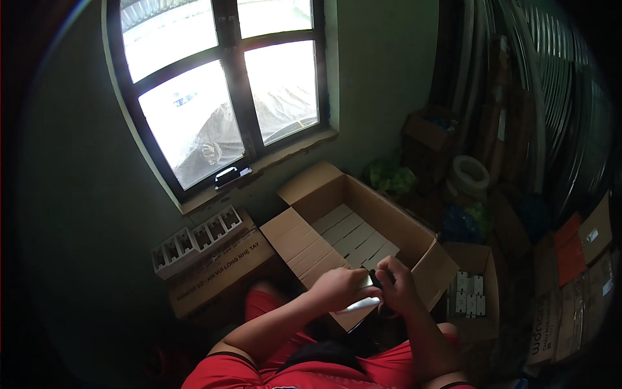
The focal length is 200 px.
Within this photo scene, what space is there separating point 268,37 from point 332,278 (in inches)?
30.83

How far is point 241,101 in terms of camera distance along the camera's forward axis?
63.9cm

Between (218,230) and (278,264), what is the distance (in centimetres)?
27.4

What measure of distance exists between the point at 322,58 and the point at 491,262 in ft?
4.073

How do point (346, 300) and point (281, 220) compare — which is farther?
point (281, 220)

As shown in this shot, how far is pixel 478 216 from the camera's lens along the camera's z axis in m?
0.947

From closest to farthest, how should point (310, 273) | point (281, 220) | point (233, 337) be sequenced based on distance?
point (233, 337), point (310, 273), point (281, 220)

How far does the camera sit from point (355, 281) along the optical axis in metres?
0.356

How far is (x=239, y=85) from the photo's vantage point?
0.587 meters

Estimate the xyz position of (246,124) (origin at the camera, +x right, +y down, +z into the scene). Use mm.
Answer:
(-301, -301, 716)

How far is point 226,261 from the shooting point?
64.1cm

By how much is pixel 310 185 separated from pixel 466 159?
1.406 metres

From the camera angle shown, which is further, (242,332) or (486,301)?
(486,301)

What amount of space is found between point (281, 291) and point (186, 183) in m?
0.566

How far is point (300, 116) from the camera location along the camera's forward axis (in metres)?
2.835

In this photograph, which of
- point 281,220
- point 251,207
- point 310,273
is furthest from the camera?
point 251,207

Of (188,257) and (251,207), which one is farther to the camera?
(251,207)

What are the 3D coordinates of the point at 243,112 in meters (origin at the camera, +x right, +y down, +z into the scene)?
(-0.303, -0.338, 0.676)

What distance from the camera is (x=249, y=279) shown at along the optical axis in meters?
0.664

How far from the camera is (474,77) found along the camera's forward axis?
1349 mm

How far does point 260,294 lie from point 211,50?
2.777 feet

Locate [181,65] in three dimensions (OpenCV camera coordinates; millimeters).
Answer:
(-457, -437, 414)

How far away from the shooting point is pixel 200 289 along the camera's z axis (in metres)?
0.564
